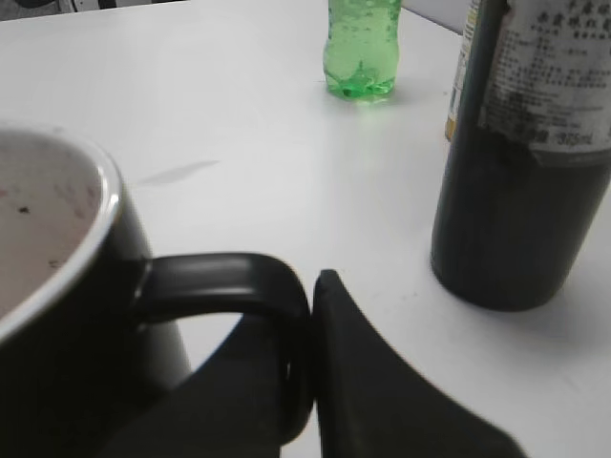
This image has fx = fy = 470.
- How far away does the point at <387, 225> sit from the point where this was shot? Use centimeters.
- around 25.7 centimeters
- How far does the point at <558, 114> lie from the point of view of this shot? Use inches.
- around 5.8 inches
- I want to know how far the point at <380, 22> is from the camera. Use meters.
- around 0.368 meters
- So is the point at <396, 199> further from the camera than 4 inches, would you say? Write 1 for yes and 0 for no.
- 1
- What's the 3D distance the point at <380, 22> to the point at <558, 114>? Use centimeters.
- around 25.1 centimeters
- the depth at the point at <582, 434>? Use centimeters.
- around 15.1 centimeters
